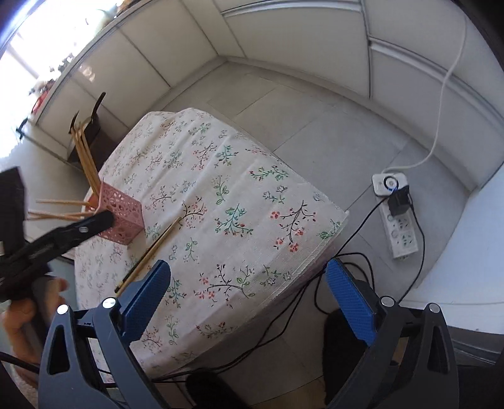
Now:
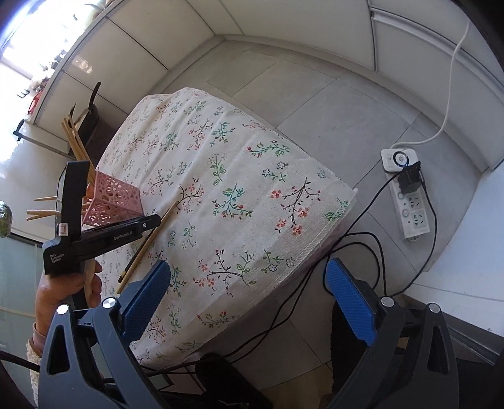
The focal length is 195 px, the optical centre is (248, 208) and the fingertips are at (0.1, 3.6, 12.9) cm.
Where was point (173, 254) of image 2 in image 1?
[174, 267]
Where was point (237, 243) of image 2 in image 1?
[237, 258]
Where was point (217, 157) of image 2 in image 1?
[220, 178]
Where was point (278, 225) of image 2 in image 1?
[277, 243]
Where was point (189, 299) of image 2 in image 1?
[188, 310]
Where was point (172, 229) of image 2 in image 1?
[174, 243]
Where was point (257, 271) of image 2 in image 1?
[256, 284]
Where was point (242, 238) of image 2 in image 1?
[242, 254]
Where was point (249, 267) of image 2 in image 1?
[249, 281]
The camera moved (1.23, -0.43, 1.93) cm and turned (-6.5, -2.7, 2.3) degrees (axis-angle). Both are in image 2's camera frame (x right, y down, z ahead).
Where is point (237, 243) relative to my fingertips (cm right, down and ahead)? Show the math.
In image 1: (237, 258)
Lens distortion: small
Without the rotation = (237, 258) rotated by (6.5, 2.7, -2.3) degrees = (248, 235)
Disparity in x = 248 − 237 = 11 px
Pixels from centre = 248 − 248 = 0 px
Depth = (focal length × move right − pixels from centre × move ahead) ÷ disparity = (195 × 1.23 − 0 × 1.93) ÷ 11 = (239.85 − 0) ÷ 11 = 239.85 ÷ 11 = 21.8 cm
Right of the camera = (x − centre x) × depth ÷ focal length = (237 − 248) × 21.8 ÷ 195 = -1.2 cm
Down from the camera = (y − centre y) × depth ÷ focal length = (243 − 208) × 21.8 ÷ 195 = 3.9 cm
From the fingertips = (right, down, depth) − fingertips = (-1.2, 3.9, 21.8) − (0.1, 3.6, 12.9) = (-1.3, 0.3, 8.9) cm
Between the fingers? no
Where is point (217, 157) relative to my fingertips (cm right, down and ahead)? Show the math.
In image 1: (220, 178)
Lens distortion: too large to triangulate
Estimated depth ≈ 25.8 cm
Right of the camera ≈ -4.3 cm
Down from the camera ≈ -7.0 cm
From the fingertips = (right, down, depth) − fingertips = (-4.3, -7.0, 25.8) − (0.1, 3.6, 12.9) = (-4.4, -10.6, 12.9) cm
Between the fingers? no
